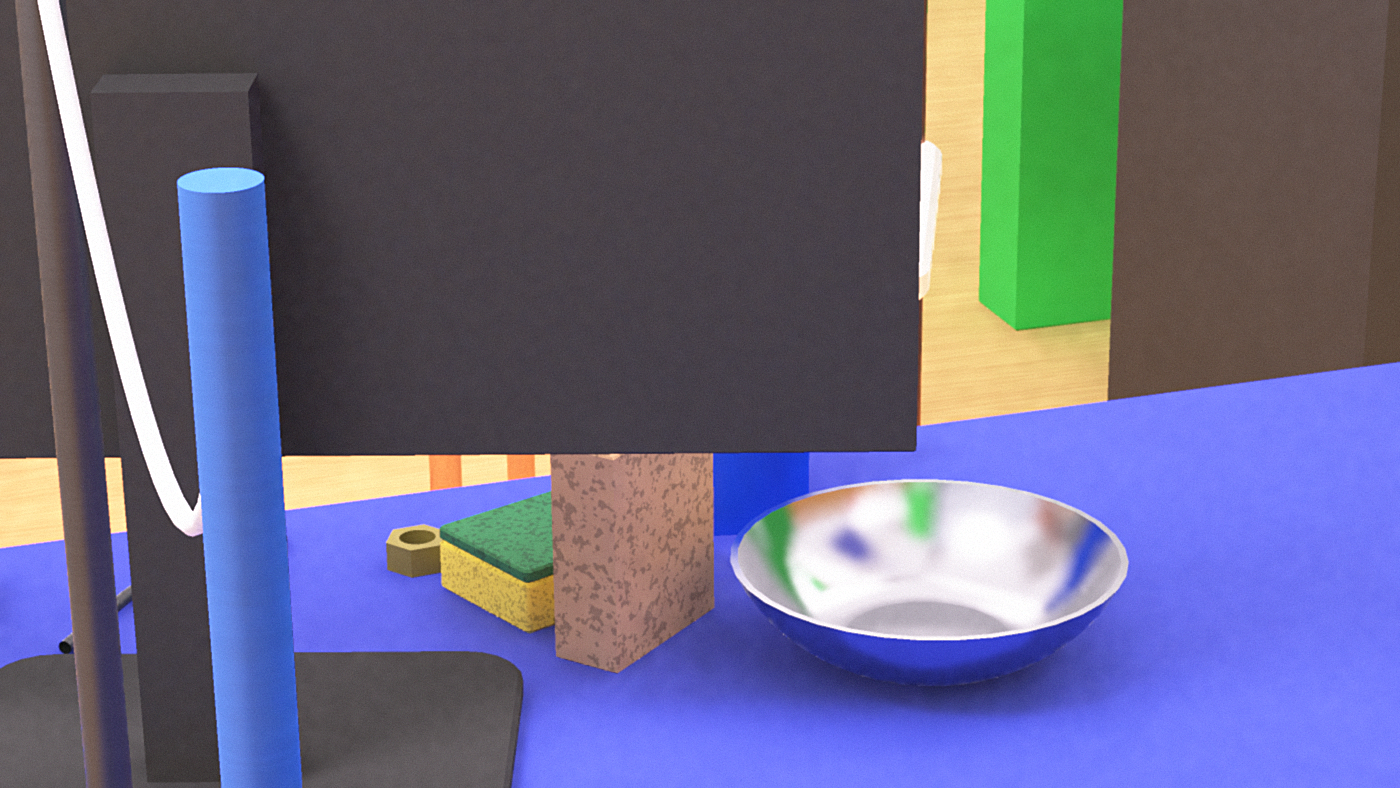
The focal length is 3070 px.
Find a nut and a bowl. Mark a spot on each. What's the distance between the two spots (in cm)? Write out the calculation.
Nut: at (414, 551), depth: about 136.0 cm
Bowl: at (928, 577), depth: about 133.8 cm
Offset in the image plane: about 22.6 cm
Depth offset = 136.0 - 133.8 = 2.2 cm
Total distance = sqrt(offset in the image plane^2 + depth offset^2) = sqrt(22.6^2 + 2.2^2) = 22.7 cm
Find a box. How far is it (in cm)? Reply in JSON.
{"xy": [629, 552], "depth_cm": 126.0}
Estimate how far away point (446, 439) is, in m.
1.143
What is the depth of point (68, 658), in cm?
126.7
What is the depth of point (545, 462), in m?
3.361
